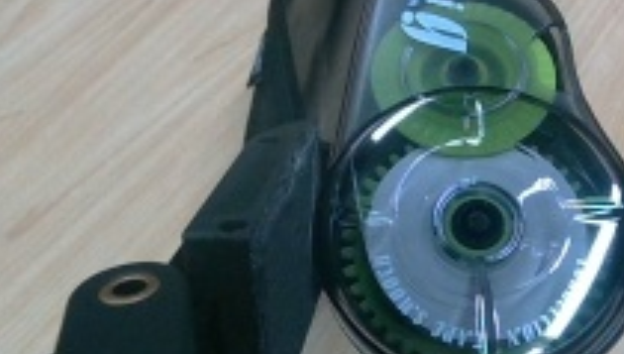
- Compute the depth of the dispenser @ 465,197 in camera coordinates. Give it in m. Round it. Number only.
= 0.09
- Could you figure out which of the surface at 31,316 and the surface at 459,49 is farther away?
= surface at 31,316
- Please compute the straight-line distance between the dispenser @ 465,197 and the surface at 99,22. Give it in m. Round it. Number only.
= 0.32
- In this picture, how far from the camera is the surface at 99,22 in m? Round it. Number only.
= 0.37
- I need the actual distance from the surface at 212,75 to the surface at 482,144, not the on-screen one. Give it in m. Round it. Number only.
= 0.25
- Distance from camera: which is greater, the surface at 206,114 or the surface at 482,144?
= surface at 206,114
